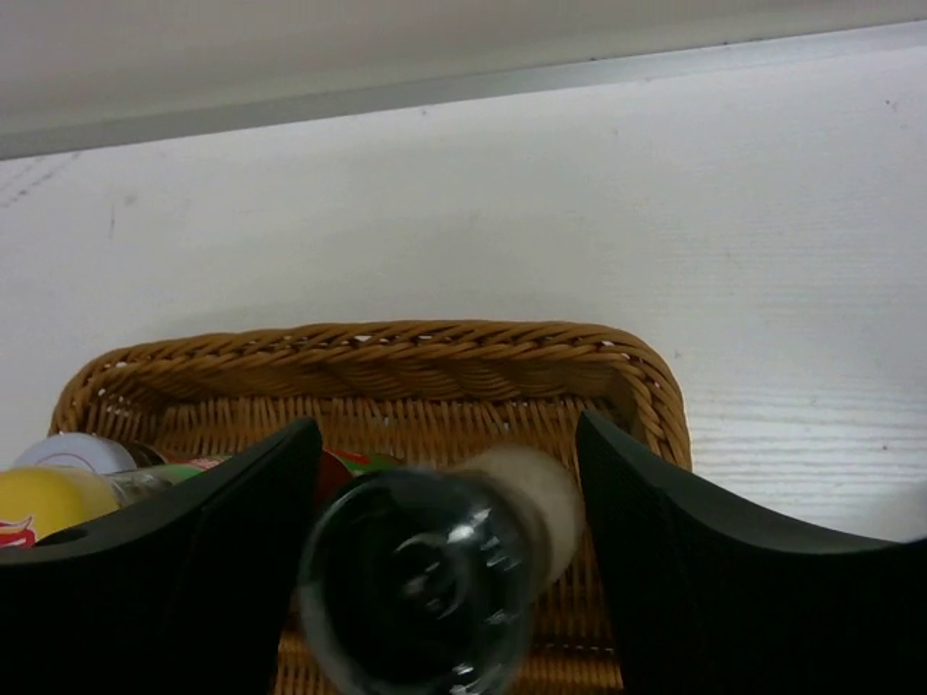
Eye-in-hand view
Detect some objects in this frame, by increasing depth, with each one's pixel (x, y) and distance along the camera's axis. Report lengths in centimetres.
1. white lid container: [102, 456]; 21.6 cm
2. brown wicker basket: [438, 394]; 28.0 cm

